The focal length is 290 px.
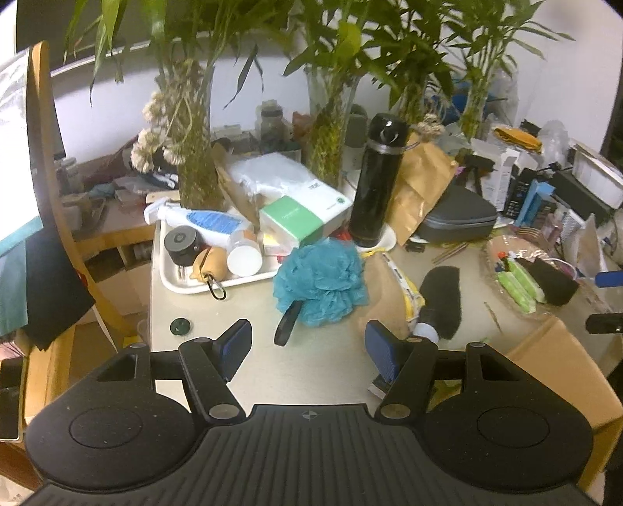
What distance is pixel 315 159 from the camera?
54.6 centimetres

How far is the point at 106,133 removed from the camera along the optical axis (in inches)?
30.30

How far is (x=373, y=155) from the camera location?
1.382 feet

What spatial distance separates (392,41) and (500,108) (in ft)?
3.146

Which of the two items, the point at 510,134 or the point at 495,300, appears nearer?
the point at 495,300

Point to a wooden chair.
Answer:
(51,164)

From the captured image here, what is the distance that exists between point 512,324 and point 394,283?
26.4cm

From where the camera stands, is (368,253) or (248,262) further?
(368,253)

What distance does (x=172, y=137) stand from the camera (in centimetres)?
25.4

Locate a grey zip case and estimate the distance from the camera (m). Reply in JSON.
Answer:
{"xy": [456, 216], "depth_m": 0.504}

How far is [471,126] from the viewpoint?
658mm

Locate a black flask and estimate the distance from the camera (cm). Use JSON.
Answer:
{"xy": [376, 179], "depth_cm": 44.6}

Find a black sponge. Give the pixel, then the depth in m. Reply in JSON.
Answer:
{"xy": [444, 300], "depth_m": 0.398}

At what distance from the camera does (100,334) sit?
0.794 m

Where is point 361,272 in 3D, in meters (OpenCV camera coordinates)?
(0.071, 0.018, 0.388)

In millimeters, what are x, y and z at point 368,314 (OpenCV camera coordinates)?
(80, 75, 380)

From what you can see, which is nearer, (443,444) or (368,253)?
(443,444)

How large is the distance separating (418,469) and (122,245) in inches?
32.54

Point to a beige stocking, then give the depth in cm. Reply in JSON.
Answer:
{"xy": [384, 296], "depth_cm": 37.9}

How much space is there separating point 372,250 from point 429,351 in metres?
0.447

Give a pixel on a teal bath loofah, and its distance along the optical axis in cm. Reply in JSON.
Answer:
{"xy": [320, 281], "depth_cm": 35.5}

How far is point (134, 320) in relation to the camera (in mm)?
837

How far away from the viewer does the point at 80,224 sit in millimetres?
619
